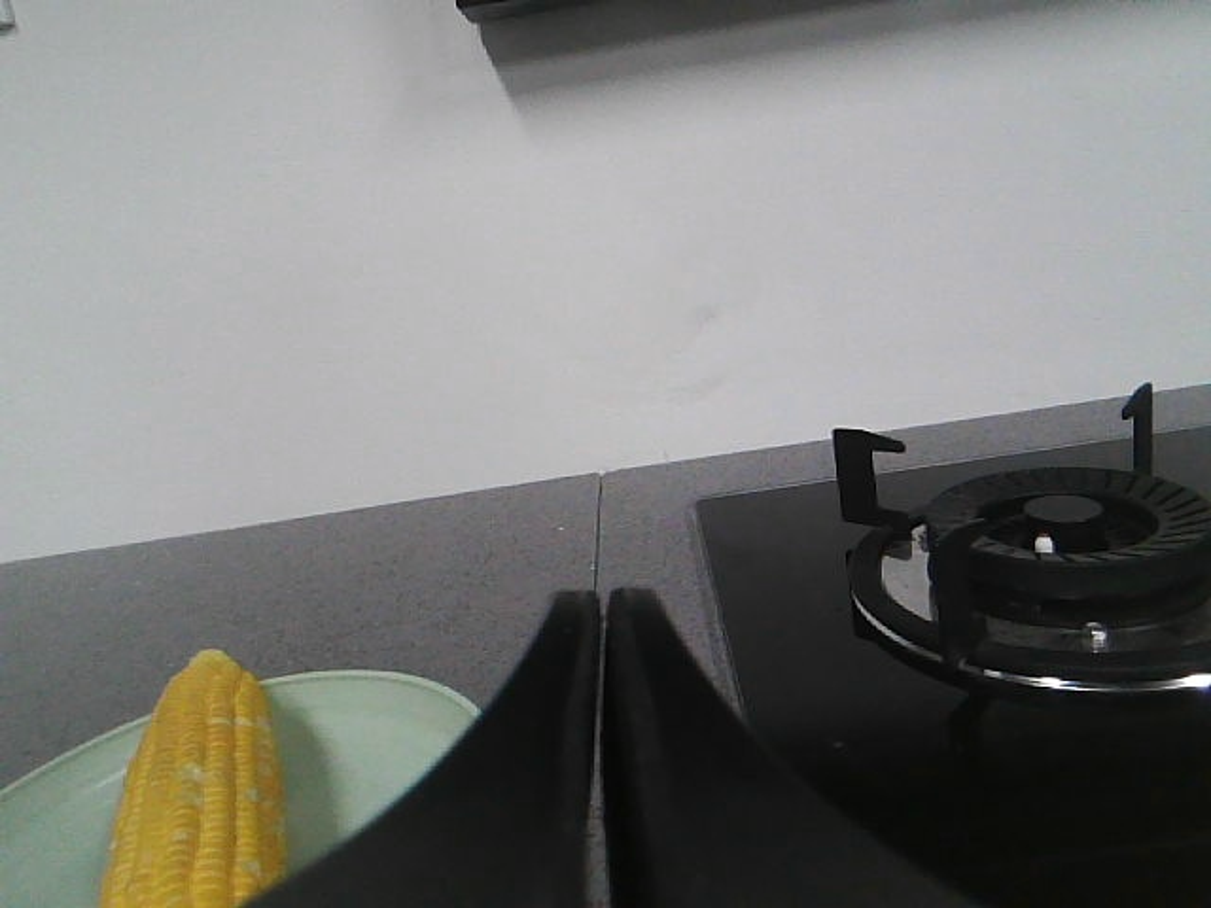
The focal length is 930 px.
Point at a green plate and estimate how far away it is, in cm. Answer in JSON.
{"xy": [360, 733], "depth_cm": 36.4}
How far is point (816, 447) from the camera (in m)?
0.654
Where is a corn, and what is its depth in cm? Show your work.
Pixel: (199, 831)
Endpoints: (125, 779), (280, 779)
Size in pixels = 280 - 125 = 155 px
Actual size: about 4.6 cm
Distance from the camera = focal length * actual size / size in pixels = 930 * 4.6 / 155 = 27.6 cm
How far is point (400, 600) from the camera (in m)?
0.517
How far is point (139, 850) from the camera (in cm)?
25.3
